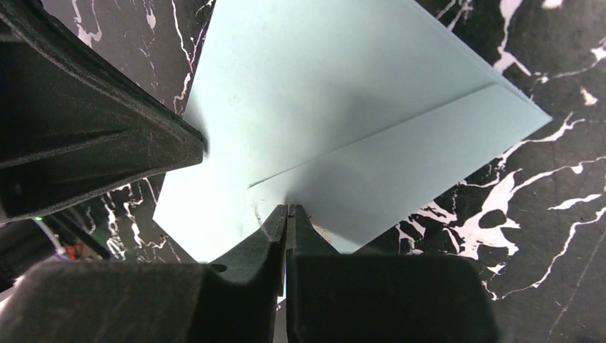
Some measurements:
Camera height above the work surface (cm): 10.2
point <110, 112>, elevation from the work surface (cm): 4.0
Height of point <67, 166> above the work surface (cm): 5.8
